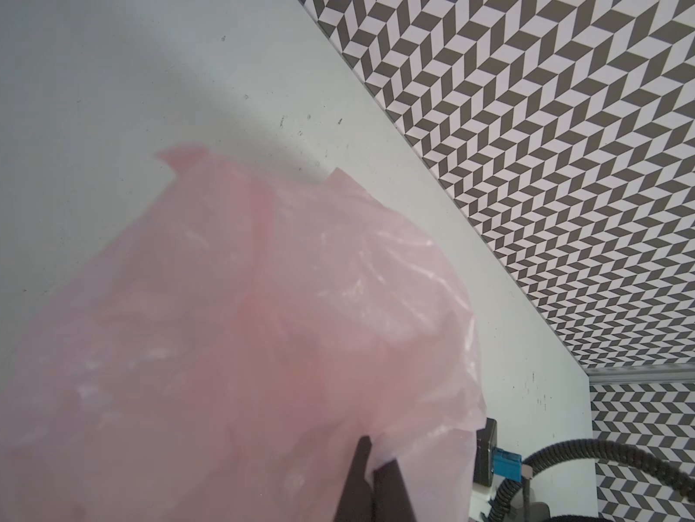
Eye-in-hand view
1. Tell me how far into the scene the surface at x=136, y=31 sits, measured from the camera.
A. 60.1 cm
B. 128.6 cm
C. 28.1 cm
C
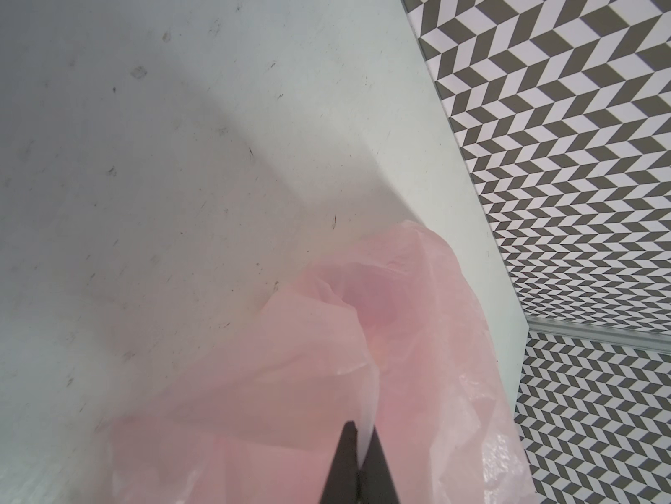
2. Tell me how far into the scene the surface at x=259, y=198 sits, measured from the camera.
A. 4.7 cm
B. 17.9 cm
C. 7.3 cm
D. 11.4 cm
B
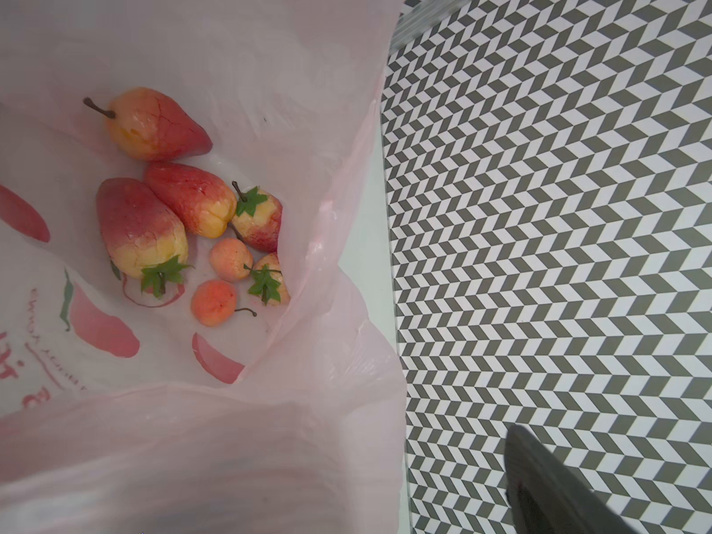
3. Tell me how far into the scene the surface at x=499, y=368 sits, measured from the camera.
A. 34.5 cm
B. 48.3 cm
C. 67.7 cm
B
